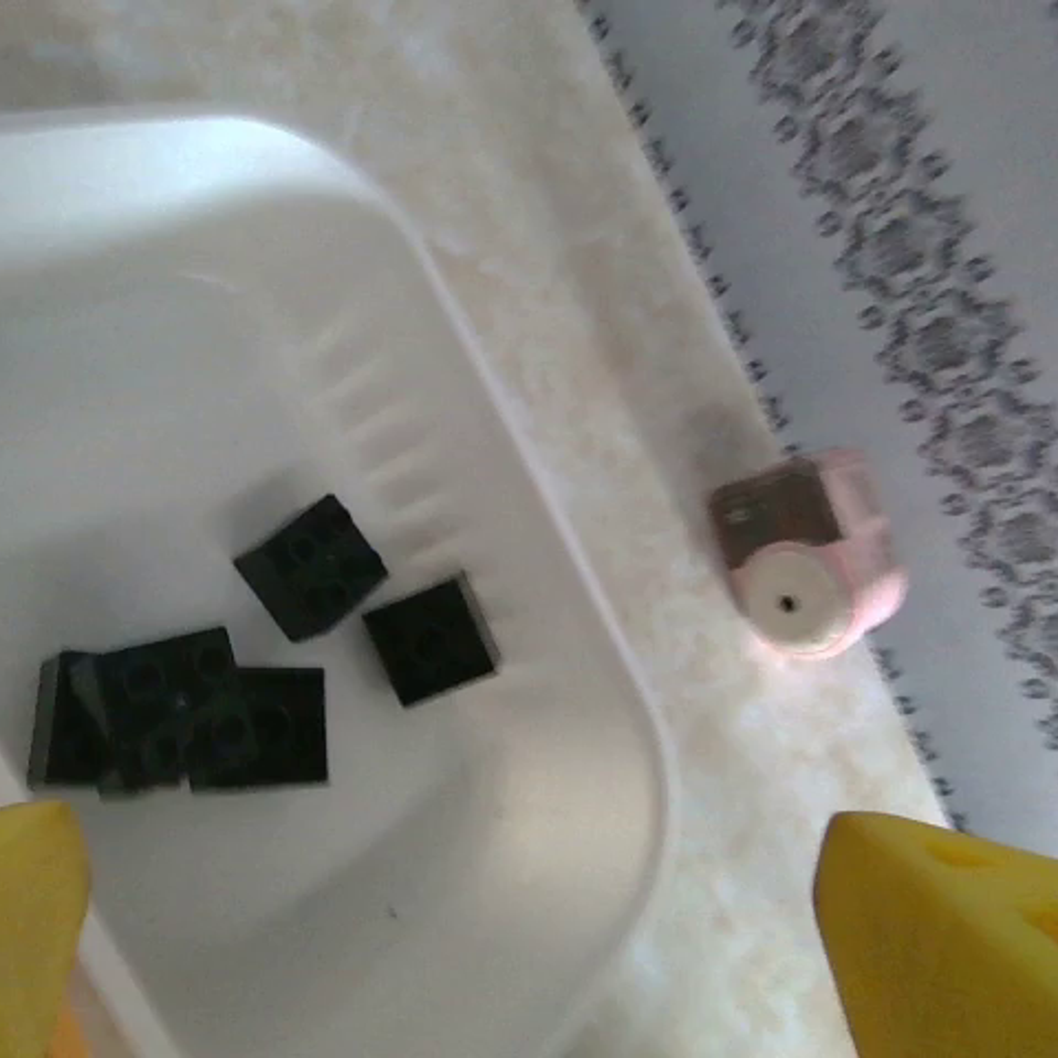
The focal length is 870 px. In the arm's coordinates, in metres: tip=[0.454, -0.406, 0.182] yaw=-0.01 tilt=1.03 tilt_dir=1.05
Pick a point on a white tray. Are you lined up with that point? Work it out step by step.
White tray: at (84, 333)
Going straight down, the gripper lands at: (42, 868)
Offset right in the picture ≈ -0.015 m, after correcting for the viewing angle (in raw pixels, the point is right of the landing spot)
Offset up in the picture ≈ 0.141 m
Picture right, in the arm's axes = (cos(yaw), sin(yaw)) = (cos(-0.01), sin(-0.01)) = (1.000, -0.010)
Picture up, in the arm's axes = (-sin(yaw), cos(yaw)) = (0.010, 1.000)
Move = offset right * picture right + offset up * picture up = -0.015 * (1.000, -0.010) + 0.141 * (0.010, 1.000) = (-0.014, 0.141) m
Goal = tip + move = (0.454, -0.406) + (-0.014, 0.141) = (0.440, -0.265) m
Distance to move = sqrt((-0.014)^2 + 0.141^2) = 0.142 m
Lined up (within 0.02 m)? 0.142 >= 0.02, so no
